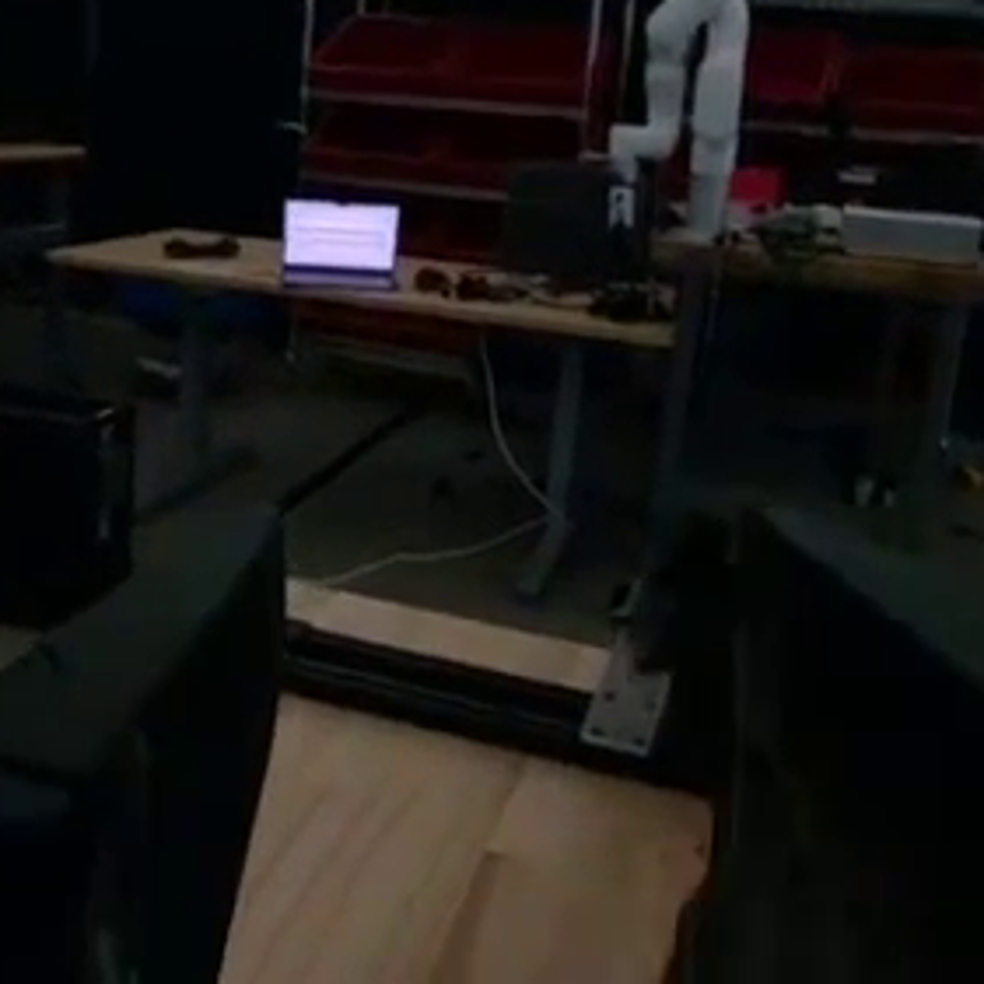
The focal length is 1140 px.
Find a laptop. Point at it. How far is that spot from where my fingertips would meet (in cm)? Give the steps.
Where the fingertips would meet: at (508, 562), depth ≈ 11.0 cm
Laptop: at (337, 246), depth ≈ 306.1 cm
Forward = object depth - fingertip depth = 306.1 - 11.0 = 295.1 cm
Right of the fingertips ≈ -18.6 cm
Down from the fingertips ≈ -33.5 cm
Distance = sqrt(forward^2 + right^2 + down^2) = sqrt(295.1^2 + (-18.6)^2 + (-33.5)^2) = 297.6 cm
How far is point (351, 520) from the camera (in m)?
3.240
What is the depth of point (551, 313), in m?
2.817
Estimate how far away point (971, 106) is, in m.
3.784
